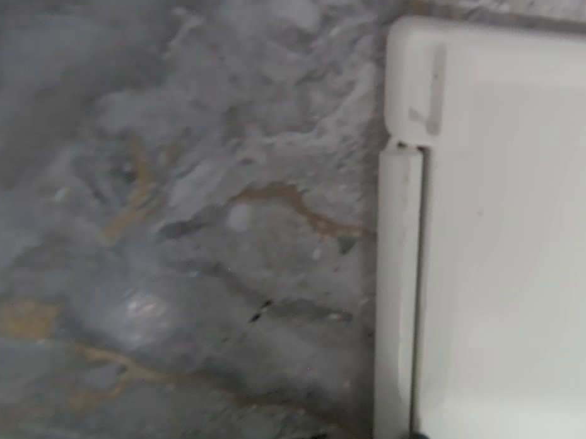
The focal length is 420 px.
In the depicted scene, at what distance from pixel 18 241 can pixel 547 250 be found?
0.10 meters

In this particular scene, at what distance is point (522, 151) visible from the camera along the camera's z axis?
0.08m

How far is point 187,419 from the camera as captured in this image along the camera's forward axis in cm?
9.7

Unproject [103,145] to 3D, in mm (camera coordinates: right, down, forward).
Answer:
(-31, -12, 81)

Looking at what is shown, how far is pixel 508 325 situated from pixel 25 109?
0.331 feet

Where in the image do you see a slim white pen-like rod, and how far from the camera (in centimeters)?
(395, 288), 8.8 centimeters

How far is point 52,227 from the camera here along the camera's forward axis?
8.5 cm

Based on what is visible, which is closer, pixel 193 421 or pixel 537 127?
pixel 537 127

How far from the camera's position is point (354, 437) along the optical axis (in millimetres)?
98

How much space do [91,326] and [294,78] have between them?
0.194 feet

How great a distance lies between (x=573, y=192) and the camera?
0.255 ft

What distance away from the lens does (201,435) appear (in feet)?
0.32

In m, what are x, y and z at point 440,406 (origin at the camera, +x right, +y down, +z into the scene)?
(0.036, 0.043, 0.098)

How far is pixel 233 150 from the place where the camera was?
0.08 metres

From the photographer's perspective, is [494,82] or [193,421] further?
[193,421]

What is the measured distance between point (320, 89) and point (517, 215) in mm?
46

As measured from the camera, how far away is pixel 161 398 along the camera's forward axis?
95 millimetres
